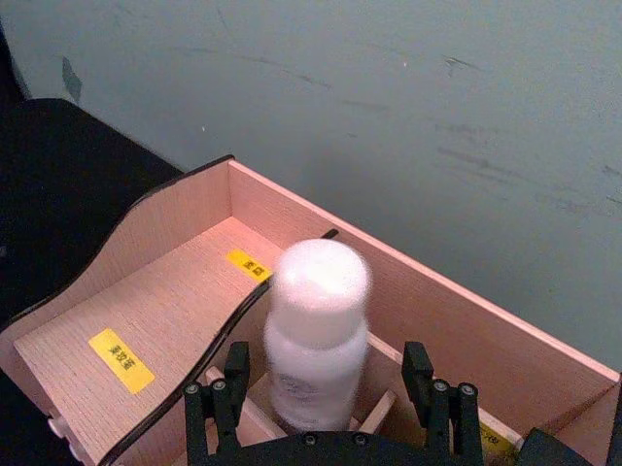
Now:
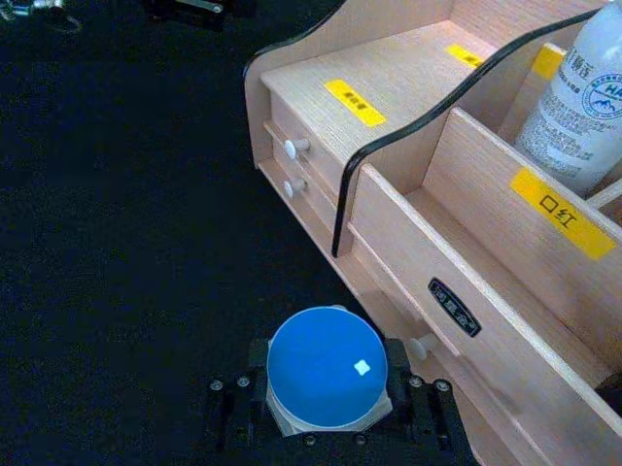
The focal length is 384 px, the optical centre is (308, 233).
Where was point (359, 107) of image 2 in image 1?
[125, 365]
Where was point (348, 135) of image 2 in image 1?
[108, 415]
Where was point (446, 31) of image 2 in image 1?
[229, 231]
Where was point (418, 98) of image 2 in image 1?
[192, 334]
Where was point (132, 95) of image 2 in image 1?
out of view
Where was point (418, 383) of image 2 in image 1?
on the gripper
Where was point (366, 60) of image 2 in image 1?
[142, 291]
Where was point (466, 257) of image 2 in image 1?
out of view
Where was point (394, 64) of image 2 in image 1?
[171, 290]
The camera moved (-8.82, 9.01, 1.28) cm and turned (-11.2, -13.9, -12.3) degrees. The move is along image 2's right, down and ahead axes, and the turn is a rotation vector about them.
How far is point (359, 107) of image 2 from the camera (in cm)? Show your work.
In image 1: (125, 365)
Lens distortion: small
Without the rotation = (125, 365) rotated by (11.2, 13.9, 12.3) degrees = (220, 251)
Shift in y = 251 - 107 = 144 px
Pixels from centre = 251 - 233 = 18 px
Depth = (focal length · move down - pixels from centre · move ahead) / shift = (384 · 9.01 - 18 · 1.28) / 144 = (3459.84 - 23.04) / 144 = 3436.8 / 144 = 23.9 cm
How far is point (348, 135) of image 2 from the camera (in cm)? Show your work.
In image 1: (108, 415)
Lens distortion: small
Without the rotation = (108, 415) rotated by (11.2, 13.9, 12.3) degrees = (201, 288)
Shift in y = 288 - 135 = 153 px
Pixels from centre = 288 - 233 = 55 px
Depth = (focal length · move down - pixels from centre · move ahead) / shift = (384 · 9.01 - 55 · 1.28) / 153 = (3459.84 - 70.4) / 153 = 3389.44 / 153 = 22.2 cm
